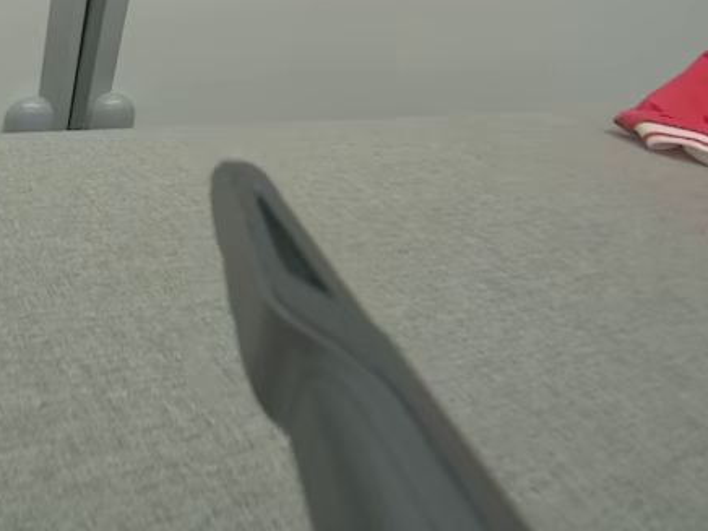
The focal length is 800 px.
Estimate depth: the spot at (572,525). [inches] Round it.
Maybe 8 in.

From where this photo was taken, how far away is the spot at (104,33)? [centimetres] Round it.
Close to 57 cm.

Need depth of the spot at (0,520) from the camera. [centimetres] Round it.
Around 14 cm.

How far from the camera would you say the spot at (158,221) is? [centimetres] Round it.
Maybe 25 cm.

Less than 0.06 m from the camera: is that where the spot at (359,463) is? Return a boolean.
false

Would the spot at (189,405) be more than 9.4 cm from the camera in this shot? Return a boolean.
true

